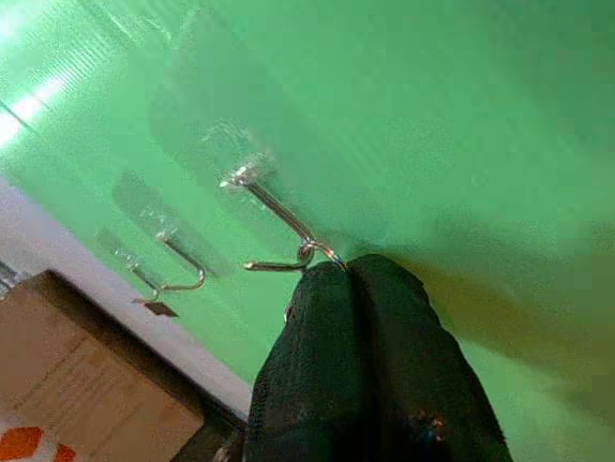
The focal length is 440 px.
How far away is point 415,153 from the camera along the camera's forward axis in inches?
2.88

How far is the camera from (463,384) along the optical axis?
2.46 inches

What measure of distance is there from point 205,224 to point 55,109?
6.6cm

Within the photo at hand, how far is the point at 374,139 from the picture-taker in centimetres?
7.6

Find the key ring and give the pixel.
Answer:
[314,246]

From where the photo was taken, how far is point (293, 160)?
3.56 inches

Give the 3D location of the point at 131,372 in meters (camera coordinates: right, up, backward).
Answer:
(-0.289, -0.232, -0.715)

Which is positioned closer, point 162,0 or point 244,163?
point 162,0

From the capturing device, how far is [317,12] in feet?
0.209

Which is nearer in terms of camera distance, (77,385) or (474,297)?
(474,297)

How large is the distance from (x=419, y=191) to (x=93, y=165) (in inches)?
5.52

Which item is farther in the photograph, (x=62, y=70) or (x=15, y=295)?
(x=15, y=295)

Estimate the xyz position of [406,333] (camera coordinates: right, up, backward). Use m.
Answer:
(0.016, -0.017, -0.070)

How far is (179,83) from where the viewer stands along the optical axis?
0.306 ft

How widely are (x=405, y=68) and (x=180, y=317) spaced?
0.294 metres

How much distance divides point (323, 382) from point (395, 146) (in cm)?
4.0

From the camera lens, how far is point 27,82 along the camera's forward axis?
148mm

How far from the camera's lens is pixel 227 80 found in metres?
0.085
